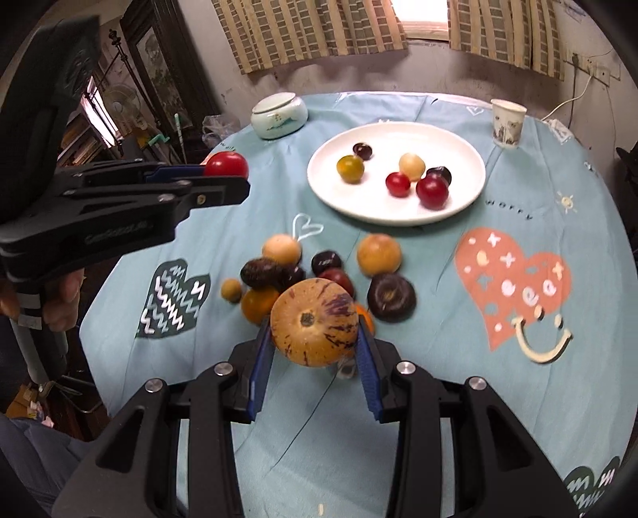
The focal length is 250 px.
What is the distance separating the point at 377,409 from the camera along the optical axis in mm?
64

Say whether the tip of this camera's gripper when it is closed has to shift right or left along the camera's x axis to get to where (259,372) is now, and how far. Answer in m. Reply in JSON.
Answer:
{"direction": "left", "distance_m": 0.021}

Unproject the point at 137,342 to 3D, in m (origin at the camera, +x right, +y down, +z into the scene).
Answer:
(-0.244, 0.112, 0.256)

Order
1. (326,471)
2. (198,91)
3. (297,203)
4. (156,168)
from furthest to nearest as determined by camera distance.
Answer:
1. (198,91)
2. (297,203)
3. (326,471)
4. (156,168)

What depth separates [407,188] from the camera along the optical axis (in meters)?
0.280

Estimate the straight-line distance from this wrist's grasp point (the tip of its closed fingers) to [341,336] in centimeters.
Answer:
3.4

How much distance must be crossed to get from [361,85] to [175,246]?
1083 millimetres

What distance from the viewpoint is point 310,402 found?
19.0cm

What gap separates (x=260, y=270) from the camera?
23.2 centimetres

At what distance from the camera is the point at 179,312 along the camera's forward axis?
28.6 centimetres

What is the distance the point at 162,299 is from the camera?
0.308 meters

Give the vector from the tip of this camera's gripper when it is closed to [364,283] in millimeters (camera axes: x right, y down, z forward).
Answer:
(48, -13, 117)

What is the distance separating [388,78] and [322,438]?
1.223 meters

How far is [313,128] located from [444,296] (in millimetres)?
458

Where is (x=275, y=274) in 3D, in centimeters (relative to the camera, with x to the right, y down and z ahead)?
(-3.9, 1.4, 23.7)

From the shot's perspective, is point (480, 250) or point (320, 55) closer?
point (480, 250)

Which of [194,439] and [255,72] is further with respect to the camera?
[255,72]

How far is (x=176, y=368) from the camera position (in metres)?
0.236

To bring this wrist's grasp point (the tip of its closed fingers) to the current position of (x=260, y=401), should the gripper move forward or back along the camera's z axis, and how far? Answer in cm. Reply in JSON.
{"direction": "back", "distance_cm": 5.8}

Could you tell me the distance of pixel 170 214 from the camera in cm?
8.1

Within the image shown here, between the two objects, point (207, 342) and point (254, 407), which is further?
point (207, 342)

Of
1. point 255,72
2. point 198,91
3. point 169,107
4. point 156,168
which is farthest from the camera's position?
point 169,107

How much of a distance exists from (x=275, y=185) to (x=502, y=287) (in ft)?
1.175

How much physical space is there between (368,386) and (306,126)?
56.5 cm

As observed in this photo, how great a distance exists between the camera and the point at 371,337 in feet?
0.310

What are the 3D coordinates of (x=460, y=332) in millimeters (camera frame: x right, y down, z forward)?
(132, 65, 189)

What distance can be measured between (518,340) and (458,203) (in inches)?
6.70
